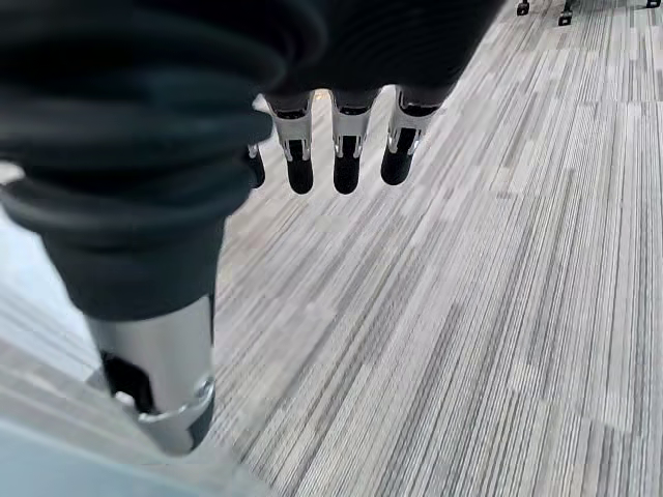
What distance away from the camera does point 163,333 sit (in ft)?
0.202

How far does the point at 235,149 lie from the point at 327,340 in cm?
55.0

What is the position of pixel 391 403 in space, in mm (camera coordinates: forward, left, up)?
(489, -115, -207)

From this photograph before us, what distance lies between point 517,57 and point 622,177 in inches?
25.21

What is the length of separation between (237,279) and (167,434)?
2.305 ft

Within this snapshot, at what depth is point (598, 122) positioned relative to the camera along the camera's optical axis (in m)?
0.780

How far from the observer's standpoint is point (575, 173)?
701 mm

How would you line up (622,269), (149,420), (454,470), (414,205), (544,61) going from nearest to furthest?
(149,420) → (454,470) → (622,269) → (414,205) → (544,61)

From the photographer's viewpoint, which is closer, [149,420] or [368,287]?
[149,420]

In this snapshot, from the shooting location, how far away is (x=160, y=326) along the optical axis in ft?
0.198

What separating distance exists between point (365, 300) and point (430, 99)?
54.3 cm

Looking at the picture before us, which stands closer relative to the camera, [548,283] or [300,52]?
[300,52]

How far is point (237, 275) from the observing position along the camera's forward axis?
2.519 ft

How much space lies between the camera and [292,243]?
78.6 centimetres

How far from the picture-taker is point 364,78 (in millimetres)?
77

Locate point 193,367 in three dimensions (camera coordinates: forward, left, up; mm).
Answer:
(73, 27, -23)

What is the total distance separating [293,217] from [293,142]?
70.2cm

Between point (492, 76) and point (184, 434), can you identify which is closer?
point (184, 434)

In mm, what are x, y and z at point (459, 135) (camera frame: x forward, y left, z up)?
(891, -395, 354)

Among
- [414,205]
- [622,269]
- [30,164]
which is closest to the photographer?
[30,164]

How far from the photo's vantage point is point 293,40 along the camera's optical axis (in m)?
0.057

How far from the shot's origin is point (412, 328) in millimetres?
557

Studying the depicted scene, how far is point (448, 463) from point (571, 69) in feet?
3.702
